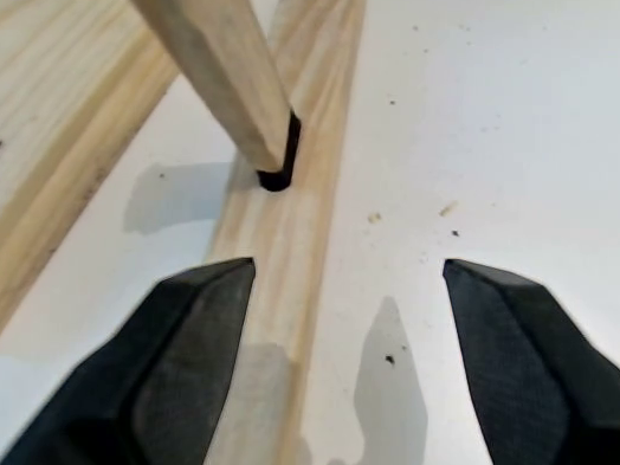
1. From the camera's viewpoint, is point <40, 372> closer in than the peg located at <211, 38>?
no
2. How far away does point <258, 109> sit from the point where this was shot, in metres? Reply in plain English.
Point <258, 109> sits 0.101 metres from the camera.
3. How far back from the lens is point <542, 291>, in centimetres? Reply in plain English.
Point <542, 291> appears at a camera distance of 6.6 centimetres.
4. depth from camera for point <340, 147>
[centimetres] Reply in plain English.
Along the camera's viewing axis, point <340, 147> is 14.9 centimetres out.
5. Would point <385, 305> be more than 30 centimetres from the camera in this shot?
no
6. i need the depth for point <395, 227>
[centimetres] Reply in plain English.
Relative to the camera, point <395, 227> sits at a depth of 13.7 centimetres.
